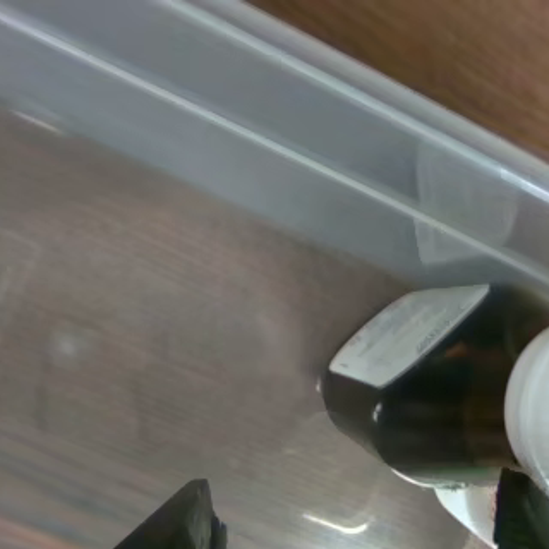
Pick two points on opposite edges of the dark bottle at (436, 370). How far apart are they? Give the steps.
Physical span: about 4.6 cm
Edge pixels: (402, 471), (465, 286)
Span in the image = sqrt((465 - 402)^2 + (471 - 286)^2) = 195 px
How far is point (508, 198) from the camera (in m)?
0.091
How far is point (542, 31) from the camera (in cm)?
19.8
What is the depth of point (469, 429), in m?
0.107
